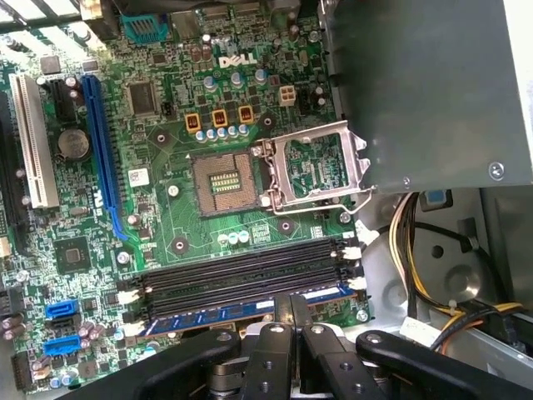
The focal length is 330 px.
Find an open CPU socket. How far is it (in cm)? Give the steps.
Pixel: (224, 178)
Opposite edges: (219, 154), (229, 212)
Apparent size = sqrt((229 - 219)**2 + (212 - 154)**2) = 59 px
True size ~ 4.1 cm
Distance = focal length * true size / apparent size = 330 * 4.1 / 59 = 22.9 cm
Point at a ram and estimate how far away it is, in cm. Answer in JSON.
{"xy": [241, 312], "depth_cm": 20.9}
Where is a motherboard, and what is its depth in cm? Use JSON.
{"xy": [166, 251], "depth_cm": 22.8}
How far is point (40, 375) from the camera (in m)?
0.218
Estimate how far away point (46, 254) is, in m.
0.222
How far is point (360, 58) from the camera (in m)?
0.202
